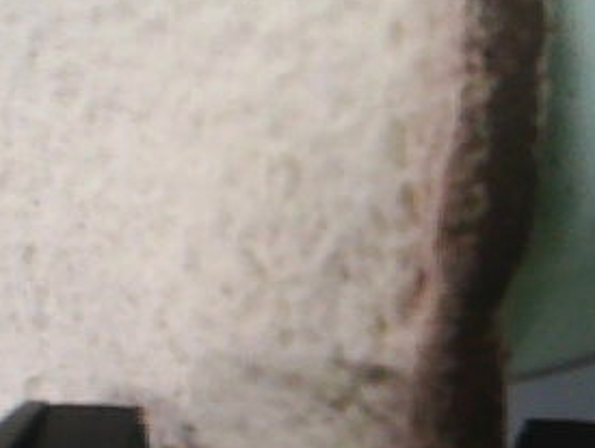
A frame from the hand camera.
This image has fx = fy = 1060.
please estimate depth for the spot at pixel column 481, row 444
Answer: 10.6 cm
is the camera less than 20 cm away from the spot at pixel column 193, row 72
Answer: Yes
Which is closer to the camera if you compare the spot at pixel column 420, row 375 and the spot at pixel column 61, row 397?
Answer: The spot at pixel column 420, row 375
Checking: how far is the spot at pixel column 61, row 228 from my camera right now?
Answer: 13.8 cm
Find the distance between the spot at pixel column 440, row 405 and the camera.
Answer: 10.3 cm
